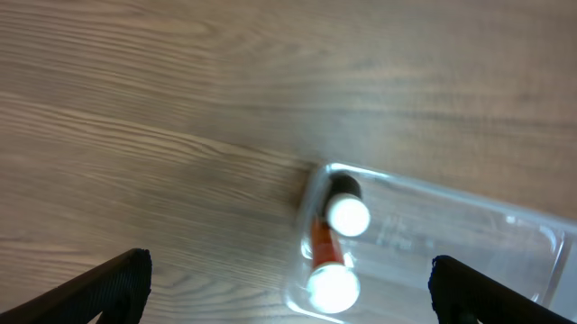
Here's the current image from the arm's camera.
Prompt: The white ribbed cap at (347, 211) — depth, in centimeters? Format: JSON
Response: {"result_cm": 21.9}

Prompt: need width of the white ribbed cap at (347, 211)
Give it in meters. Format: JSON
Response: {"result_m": 0.035}

